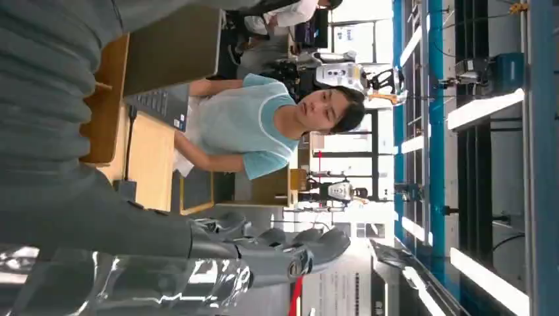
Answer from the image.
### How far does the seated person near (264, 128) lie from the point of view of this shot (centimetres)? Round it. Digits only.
108

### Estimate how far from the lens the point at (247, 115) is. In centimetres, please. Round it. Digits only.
110

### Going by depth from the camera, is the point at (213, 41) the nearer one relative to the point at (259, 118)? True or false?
True.

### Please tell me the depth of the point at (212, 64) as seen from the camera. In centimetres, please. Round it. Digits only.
40

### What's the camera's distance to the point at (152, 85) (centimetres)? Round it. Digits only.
43

